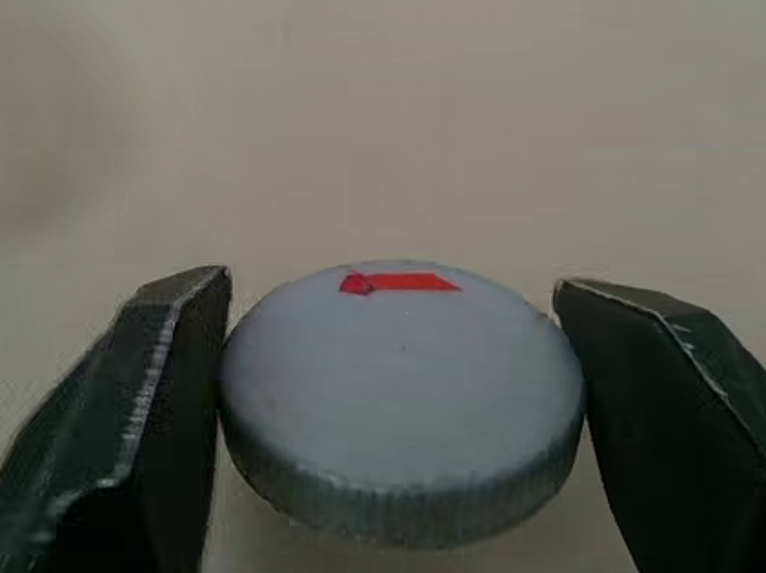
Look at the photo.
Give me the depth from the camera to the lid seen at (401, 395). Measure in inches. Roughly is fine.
3 in
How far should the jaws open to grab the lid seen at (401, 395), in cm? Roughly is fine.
4 cm
